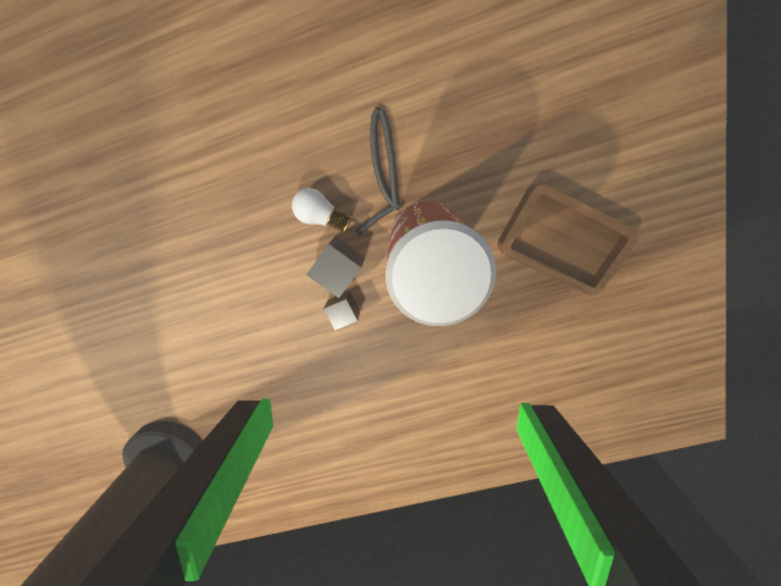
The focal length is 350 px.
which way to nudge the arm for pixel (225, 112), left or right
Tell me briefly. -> The answer is left.
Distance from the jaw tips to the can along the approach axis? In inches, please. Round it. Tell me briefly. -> Roughly 5 inches ahead of the tips.
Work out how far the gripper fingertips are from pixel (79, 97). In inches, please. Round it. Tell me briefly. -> 15 inches from the fingertips.
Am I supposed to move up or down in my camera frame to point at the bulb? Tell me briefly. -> Go up to aim at the bulb.
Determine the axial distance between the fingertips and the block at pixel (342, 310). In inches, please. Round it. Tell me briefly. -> The block at pixel (342, 310) is 9 inches ahead.
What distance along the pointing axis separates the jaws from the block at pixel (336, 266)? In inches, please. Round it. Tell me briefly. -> About 8 inches along the axis.
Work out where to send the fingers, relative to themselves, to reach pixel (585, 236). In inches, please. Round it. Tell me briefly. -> Pixel (585, 236) is 7 inches right, 0 inches up and 9 inches forward.
